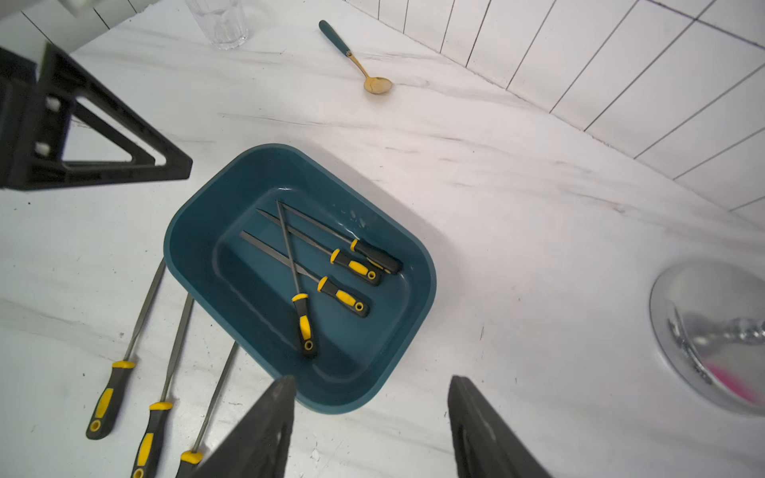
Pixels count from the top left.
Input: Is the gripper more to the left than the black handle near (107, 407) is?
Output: no
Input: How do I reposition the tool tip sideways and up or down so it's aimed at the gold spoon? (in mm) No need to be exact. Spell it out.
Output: three millimetres right, one hundred two millimetres up
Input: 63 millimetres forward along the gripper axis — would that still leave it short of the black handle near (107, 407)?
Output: yes
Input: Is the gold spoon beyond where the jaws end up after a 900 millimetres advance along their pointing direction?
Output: no
